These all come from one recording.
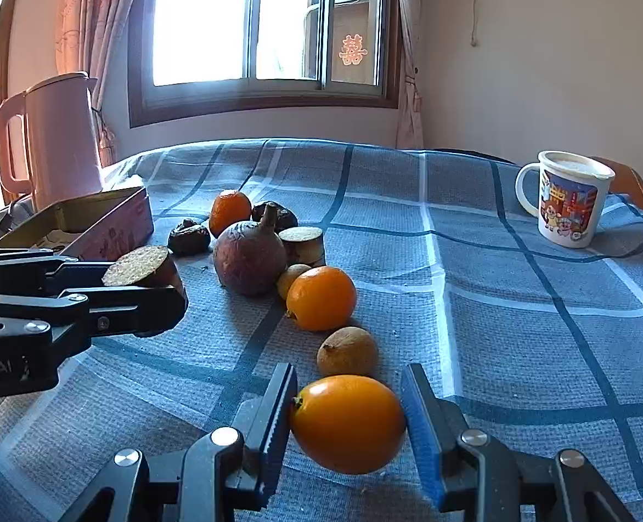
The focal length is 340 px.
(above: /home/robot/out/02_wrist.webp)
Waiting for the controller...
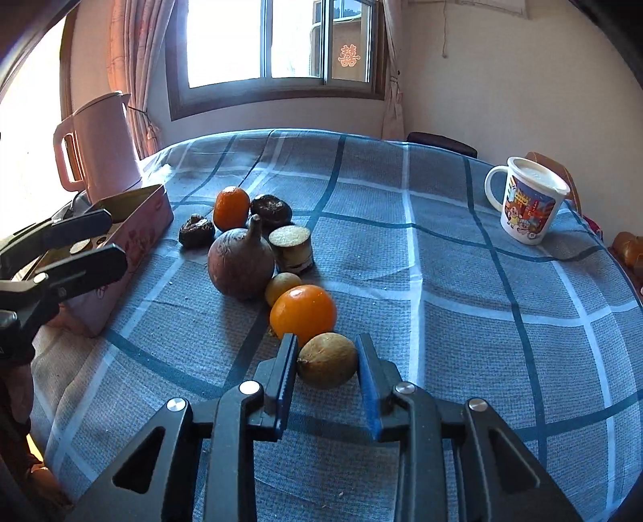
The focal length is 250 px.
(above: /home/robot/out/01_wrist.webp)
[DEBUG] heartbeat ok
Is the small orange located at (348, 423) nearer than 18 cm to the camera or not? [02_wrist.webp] Yes
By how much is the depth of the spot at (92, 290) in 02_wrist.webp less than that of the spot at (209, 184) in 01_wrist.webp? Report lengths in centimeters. 24.0 cm
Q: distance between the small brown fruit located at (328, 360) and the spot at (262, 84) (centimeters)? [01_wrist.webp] 157.6 cm
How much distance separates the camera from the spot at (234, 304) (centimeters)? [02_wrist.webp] 21.6 cm
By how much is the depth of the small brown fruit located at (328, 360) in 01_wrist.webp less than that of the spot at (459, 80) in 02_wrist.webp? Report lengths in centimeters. 200.1 cm
